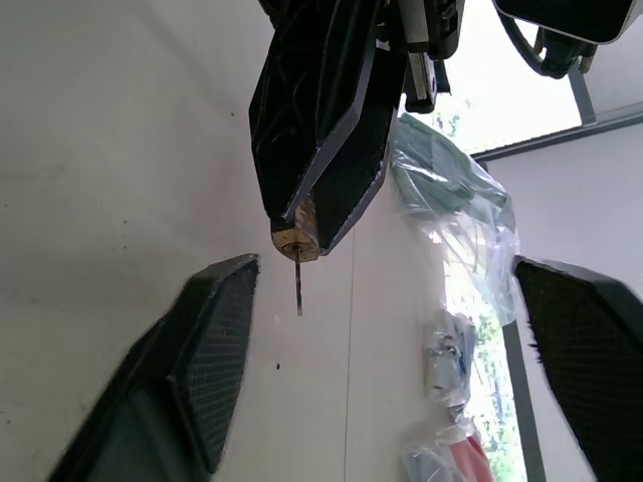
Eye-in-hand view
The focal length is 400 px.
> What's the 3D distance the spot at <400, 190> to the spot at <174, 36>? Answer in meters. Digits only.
0.31
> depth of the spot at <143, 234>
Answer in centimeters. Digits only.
15
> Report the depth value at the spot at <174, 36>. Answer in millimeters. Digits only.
187
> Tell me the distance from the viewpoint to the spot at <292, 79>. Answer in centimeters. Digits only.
9
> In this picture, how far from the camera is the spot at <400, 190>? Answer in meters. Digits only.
0.45
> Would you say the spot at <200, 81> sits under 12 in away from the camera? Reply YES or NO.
YES
